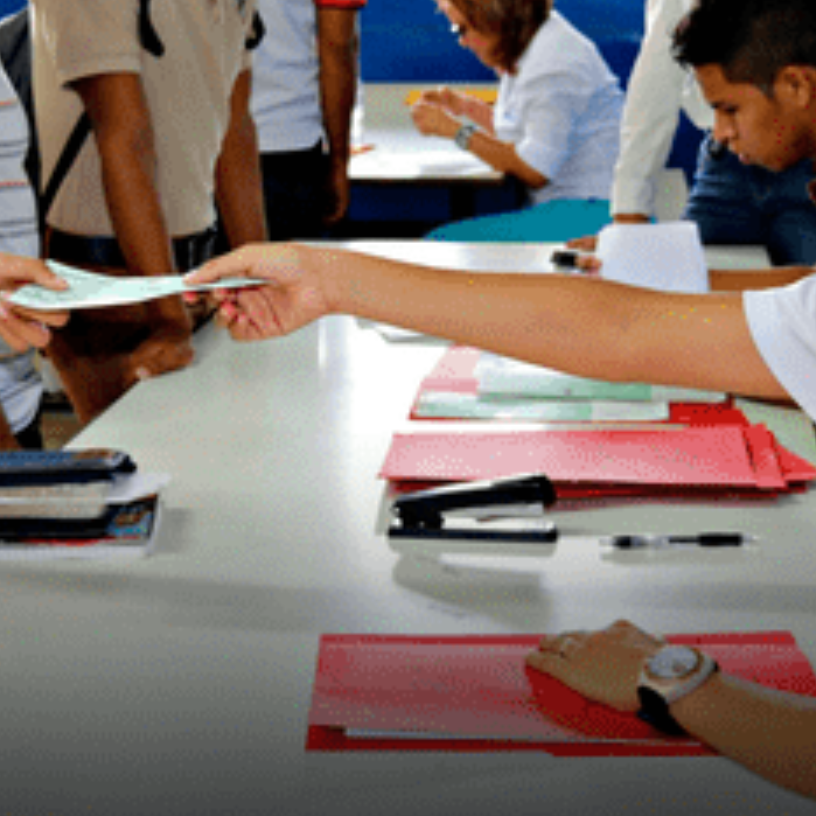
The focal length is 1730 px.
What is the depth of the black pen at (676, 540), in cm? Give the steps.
Edge pixels: (605, 542), (750, 539)
Physical span across the view ≈ 13.0 cm
Apparent span = √((750 - 605)² + (542 - 539)²) = 145 px
Depth = focal length · physical span / apparent span = 1730 · 13.0 / 145 = 155.1 cm
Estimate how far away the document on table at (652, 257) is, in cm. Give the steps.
Edge pixels: (594, 254), (704, 254)
Physical span across the view ≈ 13.7 cm
Apparent span = 704 - 594 = 110 px
Depth = focal length · physical span / apparent span = 1730 · 13.7 / 110 = 215.5 cm
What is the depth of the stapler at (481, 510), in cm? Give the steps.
Edge pixels: (391, 504), (554, 503)
Physical span across the view ≈ 14.9 cm
Apparent span = √((554 - 391)² + (504 - 503)²) = 163 px
Depth = focal length · physical span / apparent span = 1730 · 14.9 / 163 = 158.1 cm
